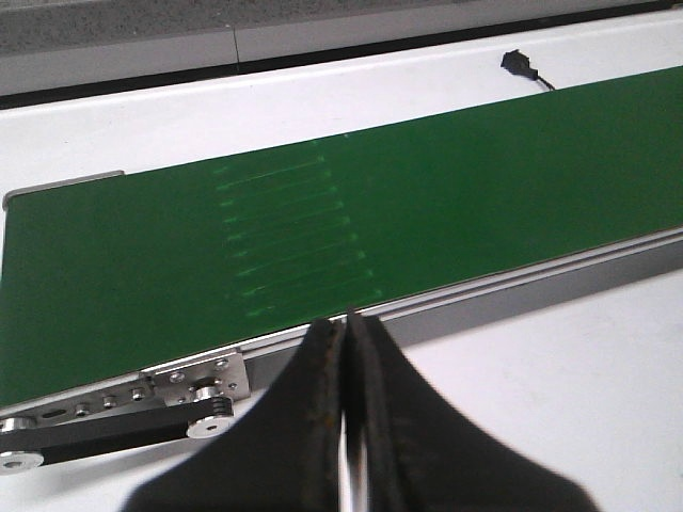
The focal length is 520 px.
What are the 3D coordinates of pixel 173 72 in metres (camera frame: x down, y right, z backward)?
(-0.164, -0.173, -0.539)

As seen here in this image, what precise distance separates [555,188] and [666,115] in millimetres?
134

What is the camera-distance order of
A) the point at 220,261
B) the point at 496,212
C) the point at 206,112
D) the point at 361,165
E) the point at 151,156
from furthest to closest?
the point at 206,112 → the point at 151,156 → the point at 361,165 → the point at 496,212 → the point at 220,261

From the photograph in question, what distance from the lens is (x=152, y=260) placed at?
326mm

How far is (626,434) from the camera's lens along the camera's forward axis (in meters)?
0.34

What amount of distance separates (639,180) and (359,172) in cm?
20.0

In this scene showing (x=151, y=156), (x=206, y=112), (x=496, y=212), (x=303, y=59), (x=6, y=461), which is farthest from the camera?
(x=303, y=59)

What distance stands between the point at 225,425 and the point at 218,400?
0.052 ft

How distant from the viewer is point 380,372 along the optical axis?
92mm

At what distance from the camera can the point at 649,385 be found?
35.7 cm

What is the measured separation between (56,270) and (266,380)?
0.14m

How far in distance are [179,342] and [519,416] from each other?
21.9 cm

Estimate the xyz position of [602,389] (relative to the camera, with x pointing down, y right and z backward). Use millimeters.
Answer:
(106, 175, -354)

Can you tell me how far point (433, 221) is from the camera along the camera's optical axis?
35.0cm

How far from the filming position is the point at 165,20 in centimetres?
48.0

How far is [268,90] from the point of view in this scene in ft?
1.75

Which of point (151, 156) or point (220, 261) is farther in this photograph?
point (151, 156)

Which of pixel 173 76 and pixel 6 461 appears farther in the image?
pixel 173 76

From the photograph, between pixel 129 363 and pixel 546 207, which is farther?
pixel 546 207

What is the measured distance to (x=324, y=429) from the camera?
0.244ft

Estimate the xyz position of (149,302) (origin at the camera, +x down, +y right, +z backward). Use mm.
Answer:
(41, -113, -308)

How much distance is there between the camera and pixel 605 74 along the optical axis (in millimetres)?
568

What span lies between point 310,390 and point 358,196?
28.2cm
